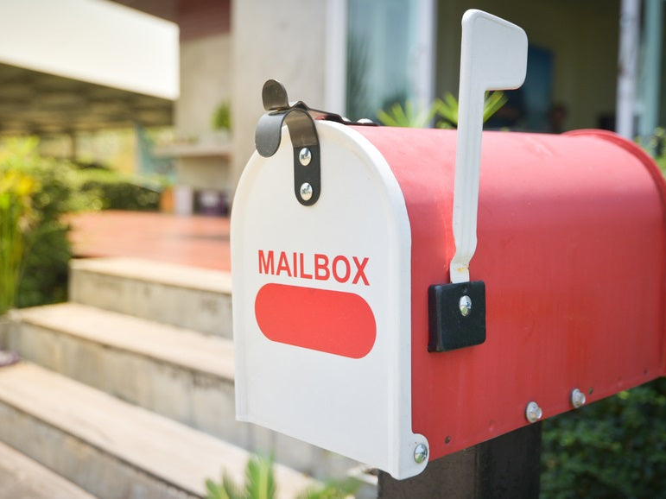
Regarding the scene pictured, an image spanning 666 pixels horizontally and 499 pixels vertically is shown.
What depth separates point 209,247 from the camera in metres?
4.81

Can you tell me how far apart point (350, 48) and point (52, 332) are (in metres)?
2.93

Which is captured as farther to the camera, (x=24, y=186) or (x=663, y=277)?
(x=24, y=186)

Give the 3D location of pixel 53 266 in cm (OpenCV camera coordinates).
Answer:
(-168, 10, 396)

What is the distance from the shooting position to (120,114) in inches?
569

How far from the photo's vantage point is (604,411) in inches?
81.8

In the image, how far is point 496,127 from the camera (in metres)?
6.10

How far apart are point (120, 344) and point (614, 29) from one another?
848 centimetres

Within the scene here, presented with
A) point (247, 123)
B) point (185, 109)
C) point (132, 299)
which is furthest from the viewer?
point (185, 109)

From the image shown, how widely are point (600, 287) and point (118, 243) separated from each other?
171 inches

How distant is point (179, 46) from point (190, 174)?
1970 mm

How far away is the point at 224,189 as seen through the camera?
32.7ft

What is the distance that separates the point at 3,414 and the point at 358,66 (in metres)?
3.34

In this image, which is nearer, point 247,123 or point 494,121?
point 247,123

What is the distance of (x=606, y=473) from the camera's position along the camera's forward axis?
2.01m

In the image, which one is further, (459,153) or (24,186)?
(24,186)

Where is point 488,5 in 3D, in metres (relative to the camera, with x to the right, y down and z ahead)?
(1.58, -2.49, 6.95)

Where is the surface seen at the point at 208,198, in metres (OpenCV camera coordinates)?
(-1.83, -0.76, 9.80)

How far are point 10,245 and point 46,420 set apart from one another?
1.43 meters

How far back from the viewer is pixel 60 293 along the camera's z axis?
4007 mm

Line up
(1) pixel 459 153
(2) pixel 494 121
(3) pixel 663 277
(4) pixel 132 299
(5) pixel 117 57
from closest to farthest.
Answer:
(1) pixel 459 153
(3) pixel 663 277
(4) pixel 132 299
(2) pixel 494 121
(5) pixel 117 57

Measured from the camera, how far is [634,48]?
12.8 feet

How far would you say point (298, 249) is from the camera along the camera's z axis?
924mm
